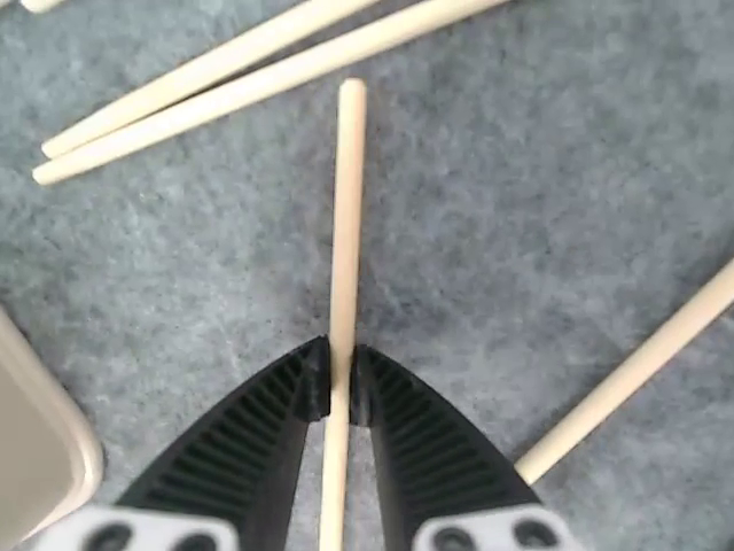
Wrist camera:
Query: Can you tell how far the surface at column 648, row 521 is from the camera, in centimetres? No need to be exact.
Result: 12 cm or so.
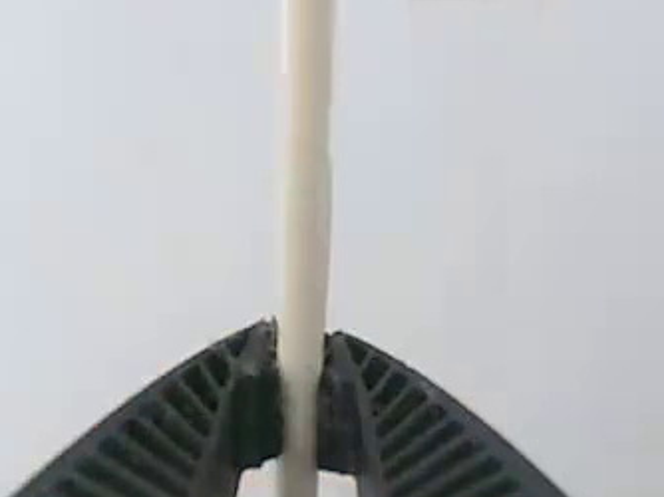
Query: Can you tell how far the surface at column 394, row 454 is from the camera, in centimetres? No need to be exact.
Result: 10 cm or so.
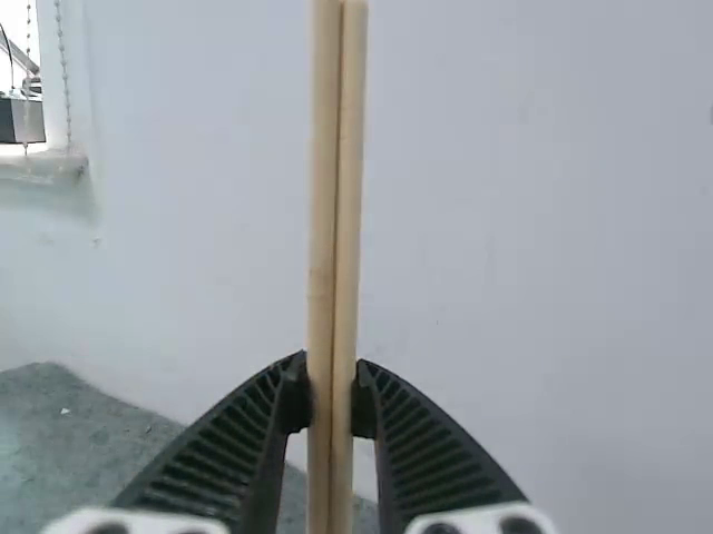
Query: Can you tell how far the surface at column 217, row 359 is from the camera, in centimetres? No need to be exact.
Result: 54 cm or so.
